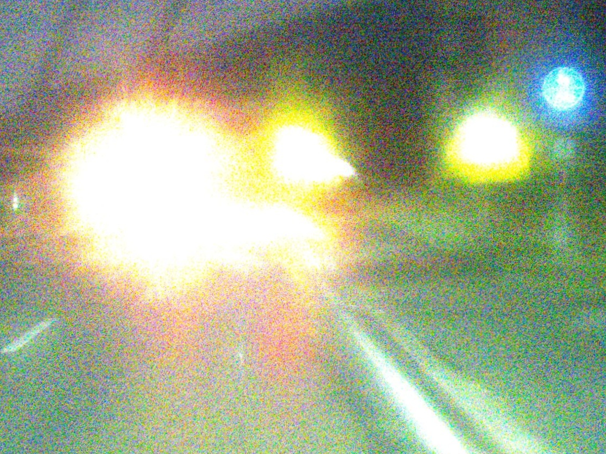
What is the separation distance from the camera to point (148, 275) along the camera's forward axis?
26.1 meters

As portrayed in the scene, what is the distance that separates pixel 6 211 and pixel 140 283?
25.8 m

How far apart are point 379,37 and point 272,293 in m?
11.2

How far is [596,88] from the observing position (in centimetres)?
2812

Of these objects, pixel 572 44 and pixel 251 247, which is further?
pixel 572 44

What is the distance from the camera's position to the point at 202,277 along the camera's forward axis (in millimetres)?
26114

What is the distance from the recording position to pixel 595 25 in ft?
92.1

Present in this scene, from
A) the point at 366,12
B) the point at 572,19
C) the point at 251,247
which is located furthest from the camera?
the point at 366,12

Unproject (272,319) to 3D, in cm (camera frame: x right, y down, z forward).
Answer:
(-43, 127, 2613)

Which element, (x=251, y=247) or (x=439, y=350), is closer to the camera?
(x=251, y=247)

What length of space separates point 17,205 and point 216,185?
26131mm

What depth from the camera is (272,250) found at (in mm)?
26060

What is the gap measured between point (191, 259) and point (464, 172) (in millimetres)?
11323

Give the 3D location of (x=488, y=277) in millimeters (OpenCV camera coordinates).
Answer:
(3537, 963, 36256)

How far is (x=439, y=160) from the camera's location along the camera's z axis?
1427 inches

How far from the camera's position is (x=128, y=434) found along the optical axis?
39.6ft

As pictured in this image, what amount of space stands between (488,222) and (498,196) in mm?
530

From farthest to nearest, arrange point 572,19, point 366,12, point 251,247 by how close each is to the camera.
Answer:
point 366,12 > point 572,19 > point 251,247

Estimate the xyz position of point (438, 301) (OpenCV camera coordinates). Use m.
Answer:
(2.60, 1.41, 36.29)

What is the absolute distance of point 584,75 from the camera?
2817cm

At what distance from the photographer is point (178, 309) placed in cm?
2616

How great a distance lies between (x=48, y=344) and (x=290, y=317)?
7.41 meters

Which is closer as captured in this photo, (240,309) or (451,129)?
(240,309)
